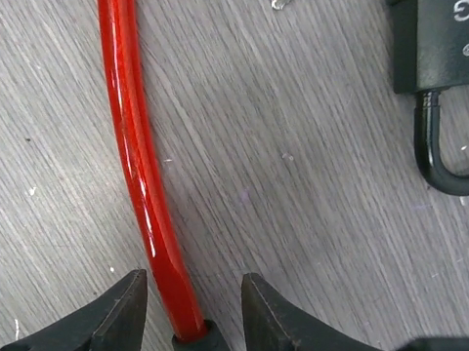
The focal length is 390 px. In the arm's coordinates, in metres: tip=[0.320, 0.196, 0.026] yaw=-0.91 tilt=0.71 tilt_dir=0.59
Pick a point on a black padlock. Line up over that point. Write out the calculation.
Black padlock: pixel (452, 39)
Where the gripper would land: (193, 278)
Gap right in the image: about 0.083 m
Gap up in the image: about 0.084 m
Image right, in the arm's axes = (cos(yaw), sin(yaw)) = (cos(-0.91), sin(-0.91)) = (0.614, -0.790)
Image up, in the arm's axes = (-sin(yaw), cos(yaw)) = (0.790, 0.614)
Move = gap right * image right + gap up * image up = 0.083 * (0.614, -0.790) + 0.084 * (0.790, 0.614) = (0.117, -0.014) m
Goal = tip + move = (0.320, 0.196) + (0.117, -0.014) = (0.437, 0.182) m
Distance to move = sqrt(0.117^2 + (-0.014)^2) = 0.118 m
Lined up to begin with (within 0.02 m)? 0.118 >= 0.02, so no
